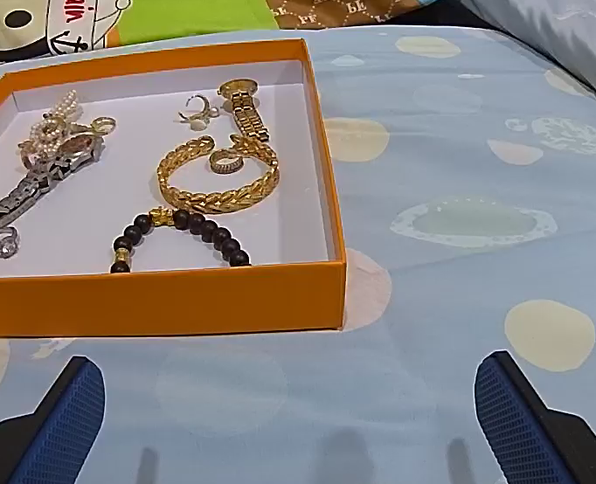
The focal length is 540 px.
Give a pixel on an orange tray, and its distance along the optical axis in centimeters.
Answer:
(104, 310), 17.9 centimeters

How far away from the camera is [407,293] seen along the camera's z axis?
200 mm

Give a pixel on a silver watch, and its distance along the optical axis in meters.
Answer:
(43, 182), 0.256 meters

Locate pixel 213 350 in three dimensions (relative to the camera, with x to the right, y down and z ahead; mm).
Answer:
(-29, 38, 183)

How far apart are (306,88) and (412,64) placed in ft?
0.342

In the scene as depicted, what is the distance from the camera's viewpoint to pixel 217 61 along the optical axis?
1.089 ft

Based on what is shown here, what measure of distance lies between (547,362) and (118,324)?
0.151 meters

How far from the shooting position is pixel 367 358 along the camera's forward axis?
0.179m

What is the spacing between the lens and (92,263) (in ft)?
0.719

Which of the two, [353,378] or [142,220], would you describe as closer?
[353,378]

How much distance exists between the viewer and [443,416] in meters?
0.159

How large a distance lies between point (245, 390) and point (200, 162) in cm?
14.1

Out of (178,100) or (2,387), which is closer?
(2,387)

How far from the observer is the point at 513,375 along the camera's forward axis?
0.316ft

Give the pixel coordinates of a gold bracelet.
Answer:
(218, 182)

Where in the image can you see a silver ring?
(1, 245)

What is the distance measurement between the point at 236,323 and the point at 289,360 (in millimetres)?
22

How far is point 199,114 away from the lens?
1.018 ft

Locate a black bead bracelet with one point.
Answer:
[183,234]

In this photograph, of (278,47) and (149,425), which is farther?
(278,47)

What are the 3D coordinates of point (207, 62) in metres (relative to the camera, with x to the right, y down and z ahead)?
(-0.058, -0.115, 0.332)

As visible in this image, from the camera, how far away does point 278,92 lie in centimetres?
32.6
